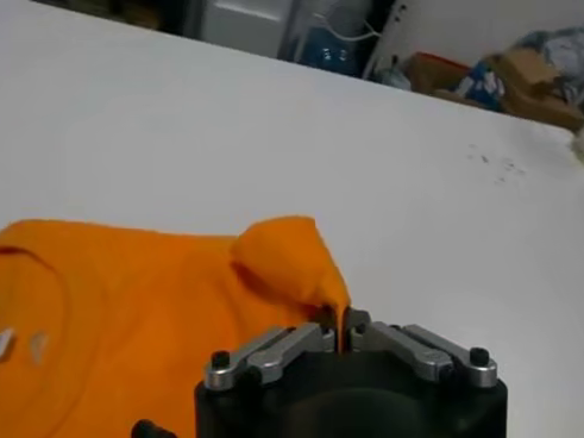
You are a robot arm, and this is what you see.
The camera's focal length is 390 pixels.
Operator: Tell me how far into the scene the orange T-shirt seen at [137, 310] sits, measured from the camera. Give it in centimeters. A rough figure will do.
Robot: about 27 cm
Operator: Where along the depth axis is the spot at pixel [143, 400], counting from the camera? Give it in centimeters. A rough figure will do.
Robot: about 25 cm
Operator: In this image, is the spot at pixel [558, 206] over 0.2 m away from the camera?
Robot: yes
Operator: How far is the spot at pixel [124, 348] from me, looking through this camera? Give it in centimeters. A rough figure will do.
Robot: about 26 cm
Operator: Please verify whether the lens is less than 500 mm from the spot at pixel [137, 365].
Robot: yes
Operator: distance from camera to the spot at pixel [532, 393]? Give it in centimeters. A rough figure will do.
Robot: about 33 cm
